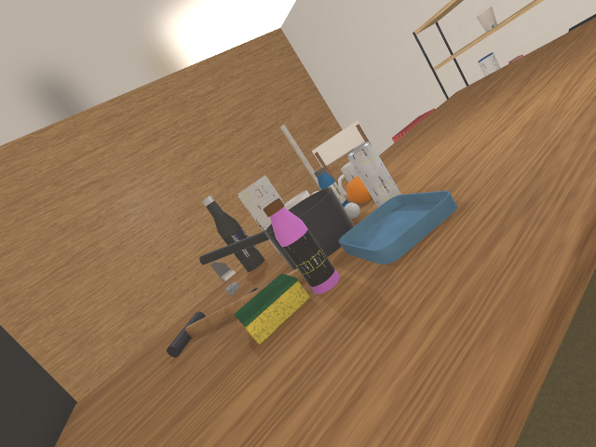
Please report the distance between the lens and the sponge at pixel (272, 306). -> 43.2 centimetres
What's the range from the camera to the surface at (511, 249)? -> 28.9 centimetres
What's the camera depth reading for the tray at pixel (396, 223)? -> 50.1 centimetres
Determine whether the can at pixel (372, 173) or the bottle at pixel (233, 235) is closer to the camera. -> the can
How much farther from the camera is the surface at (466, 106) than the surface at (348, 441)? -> 81.3 centimetres
